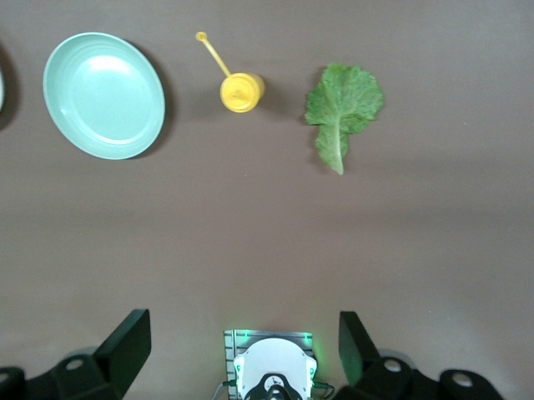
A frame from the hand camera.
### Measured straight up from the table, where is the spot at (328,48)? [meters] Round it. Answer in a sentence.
Measured up from the table, the spot at (328,48) is at 0.00 meters.

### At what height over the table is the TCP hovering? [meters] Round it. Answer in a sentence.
To bring its tips level with the table, the hand must descend 0.43 meters.

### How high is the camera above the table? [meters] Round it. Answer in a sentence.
The camera is 0.56 meters above the table.

